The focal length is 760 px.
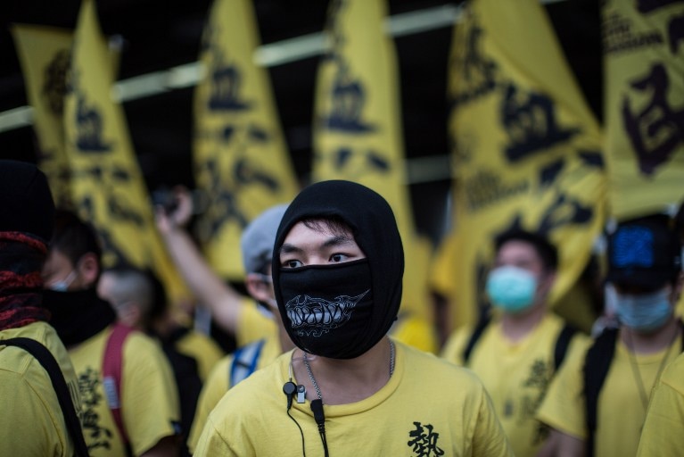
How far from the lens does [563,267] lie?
4.71 metres

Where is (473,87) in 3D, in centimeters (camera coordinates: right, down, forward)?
(92, -99, 532)

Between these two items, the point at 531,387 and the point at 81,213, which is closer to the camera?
the point at 531,387

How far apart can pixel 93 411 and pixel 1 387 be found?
0.95 metres

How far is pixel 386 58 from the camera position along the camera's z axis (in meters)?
5.23

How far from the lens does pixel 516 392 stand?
3971mm

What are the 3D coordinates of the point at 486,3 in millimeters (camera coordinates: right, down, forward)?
(956, -1490, 5039)

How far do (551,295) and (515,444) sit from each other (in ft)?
3.62

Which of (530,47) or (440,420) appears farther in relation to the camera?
(530,47)

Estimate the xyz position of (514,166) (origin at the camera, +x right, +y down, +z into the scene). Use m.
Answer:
(1.13, -0.41, 5.02)

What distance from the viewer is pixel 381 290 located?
2066 millimetres

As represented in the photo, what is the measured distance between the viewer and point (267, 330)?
12.6 feet

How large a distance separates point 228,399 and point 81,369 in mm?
1190

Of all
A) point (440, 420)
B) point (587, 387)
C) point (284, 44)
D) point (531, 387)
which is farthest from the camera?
point (284, 44)

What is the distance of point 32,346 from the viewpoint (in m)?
2.16

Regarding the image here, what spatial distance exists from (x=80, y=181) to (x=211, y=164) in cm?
101

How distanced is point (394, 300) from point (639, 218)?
2038 millimetres

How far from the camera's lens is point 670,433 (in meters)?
1.97

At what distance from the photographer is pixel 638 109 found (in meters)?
4.14

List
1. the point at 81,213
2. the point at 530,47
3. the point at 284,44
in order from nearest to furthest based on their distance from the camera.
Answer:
1. the point at 530,47
2. the point at 81,213
3. the point at 284,44

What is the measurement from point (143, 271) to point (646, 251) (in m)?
3.12

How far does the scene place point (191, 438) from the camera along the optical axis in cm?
301

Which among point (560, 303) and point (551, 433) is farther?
point (560, 303)
